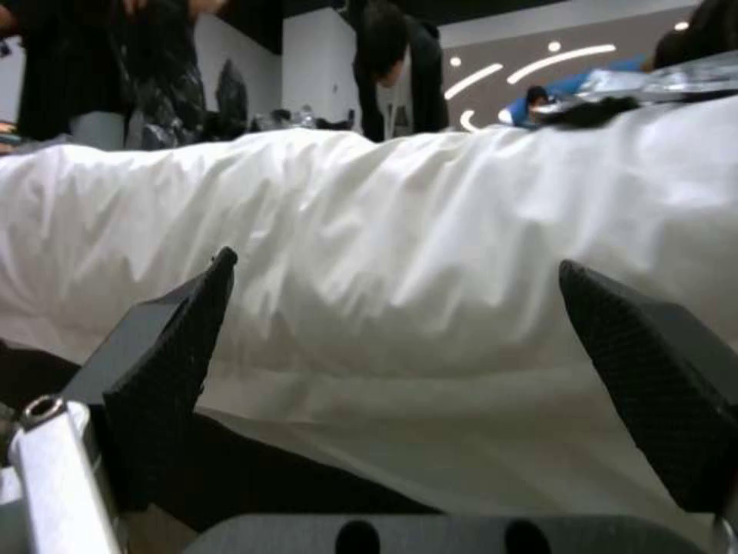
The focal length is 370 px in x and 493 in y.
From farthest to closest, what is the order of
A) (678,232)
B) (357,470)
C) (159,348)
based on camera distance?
(357,470), (678,232), (159,348)

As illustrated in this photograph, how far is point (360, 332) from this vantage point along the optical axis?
0.252 metres

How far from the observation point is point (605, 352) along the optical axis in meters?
0.103

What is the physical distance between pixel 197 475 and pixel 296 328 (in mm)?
285

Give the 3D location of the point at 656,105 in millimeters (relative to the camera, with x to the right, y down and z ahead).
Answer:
(172, -77, 222)

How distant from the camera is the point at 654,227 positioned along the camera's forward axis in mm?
186

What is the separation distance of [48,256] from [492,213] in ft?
1.675

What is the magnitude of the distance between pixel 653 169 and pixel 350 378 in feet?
0.664

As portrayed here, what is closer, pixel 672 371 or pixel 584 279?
pixel 672 371

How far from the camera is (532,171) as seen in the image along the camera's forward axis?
236 millimetres

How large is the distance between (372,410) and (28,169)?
52.5 cm

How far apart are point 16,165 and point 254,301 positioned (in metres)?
0.446

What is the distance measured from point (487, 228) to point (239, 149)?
264mm

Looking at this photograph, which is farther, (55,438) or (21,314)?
(21,314)

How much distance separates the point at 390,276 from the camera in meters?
0.250

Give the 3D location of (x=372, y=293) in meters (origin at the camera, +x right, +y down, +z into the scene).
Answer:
(0.001, 0.009, 0.252)

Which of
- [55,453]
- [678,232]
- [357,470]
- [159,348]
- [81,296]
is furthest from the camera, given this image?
[81,296]

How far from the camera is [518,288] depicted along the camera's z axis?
211 millimetres

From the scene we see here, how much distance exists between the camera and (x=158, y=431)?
83 millimetres

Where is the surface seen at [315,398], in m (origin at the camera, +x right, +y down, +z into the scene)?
(-0.043, 0.071, 0.291)

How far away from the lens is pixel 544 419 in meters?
0.230

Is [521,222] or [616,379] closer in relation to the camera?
[616,379]

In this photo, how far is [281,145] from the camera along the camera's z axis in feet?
1.193
